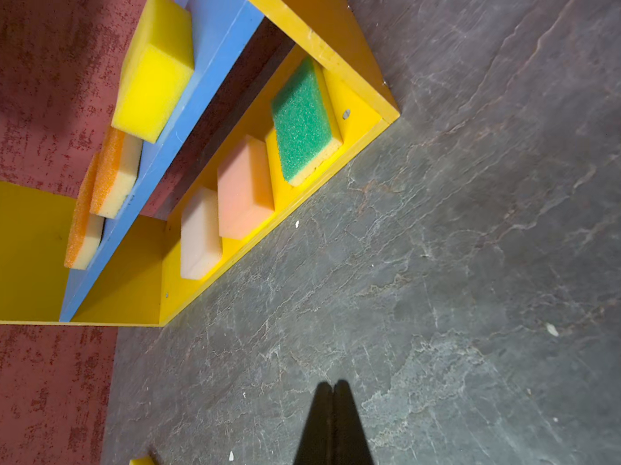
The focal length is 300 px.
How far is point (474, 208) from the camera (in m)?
0.200
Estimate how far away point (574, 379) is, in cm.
14.8
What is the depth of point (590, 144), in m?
0.164
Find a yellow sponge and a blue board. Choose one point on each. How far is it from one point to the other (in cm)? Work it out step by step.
Yellow sponge: at (158, 59), depth ≈ 19.0 cm
Blue board: at (227, 19), depth ≈ 17.8 cm
Offset in the image plane ≈ 5.0 cm
Depth offset = 19.0 − 17.8 = 1.2 cm
Straight-line distance = √(offset in the image plane² + depth offset²) = √(5.0² + 1.2²) = 5.1 cm
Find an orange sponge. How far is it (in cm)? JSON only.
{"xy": [86, 225], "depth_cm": 31.2}
